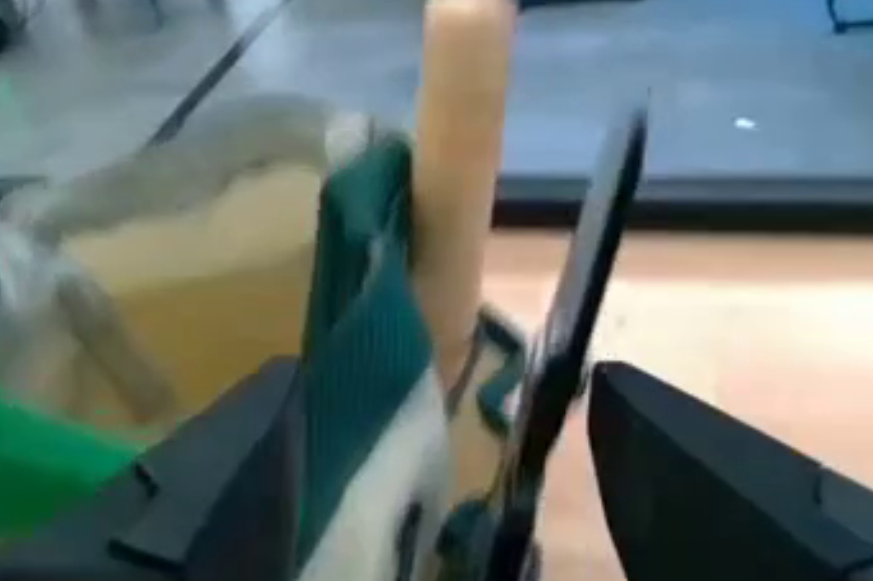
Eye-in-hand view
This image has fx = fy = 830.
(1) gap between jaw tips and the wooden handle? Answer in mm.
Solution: 68mm
